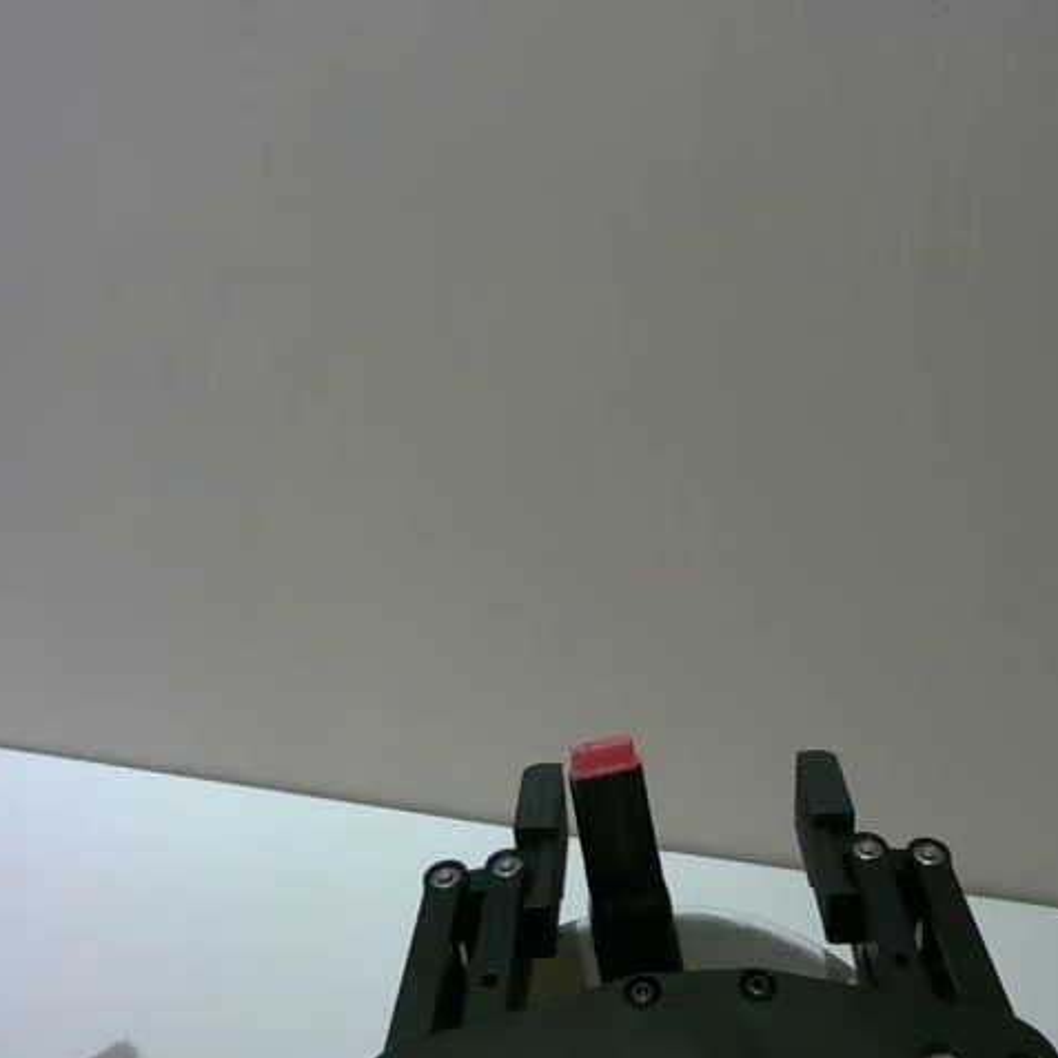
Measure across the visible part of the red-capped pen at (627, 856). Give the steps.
True size ≈ 1.3 cm
Edge pixels: (584, 864), (656, 852)
Size in the image = √((656 - 584)² + (864 - 852)²) = 73 px
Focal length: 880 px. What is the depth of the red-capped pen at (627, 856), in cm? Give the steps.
Depth = focal length × true size / size in the image = 880 × 1.3 / 73 = 15.7 cm
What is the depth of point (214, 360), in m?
0.316
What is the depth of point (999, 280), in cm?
24.9
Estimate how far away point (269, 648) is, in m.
0.360
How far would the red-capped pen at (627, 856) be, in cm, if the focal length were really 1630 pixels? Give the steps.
Depth = focal length × true size / size in the image = 1630 × 1.3 / 73 = 29.0 cm
